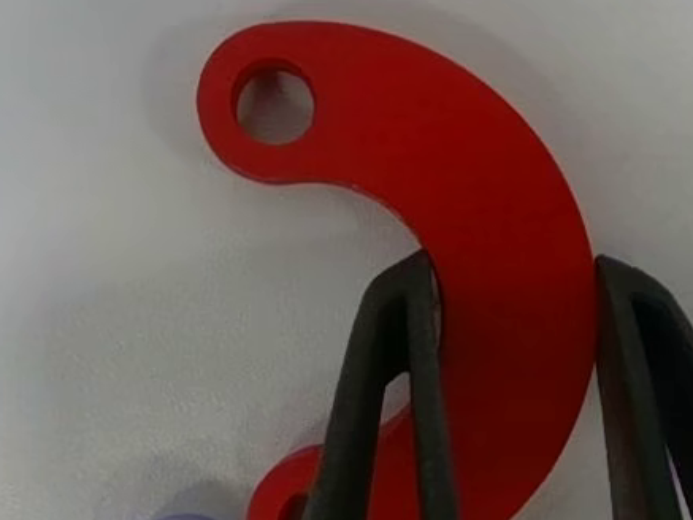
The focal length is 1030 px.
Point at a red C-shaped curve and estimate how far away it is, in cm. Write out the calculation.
Pixel: (422, 141)
Edge pixels: (299, 23), (564, 441)
Apparent size = sqrt((564 - 299)^2 + (441 - 23)^2) = 495 px
Physical size ≈ 5.6 cm
Distance from the camera = focal length * physical size / apparent size = 1030 * 5.6 / 495 = 11.7 cm
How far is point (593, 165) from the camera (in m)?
0.13
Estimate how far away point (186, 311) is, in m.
0.13
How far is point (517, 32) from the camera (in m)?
0.12
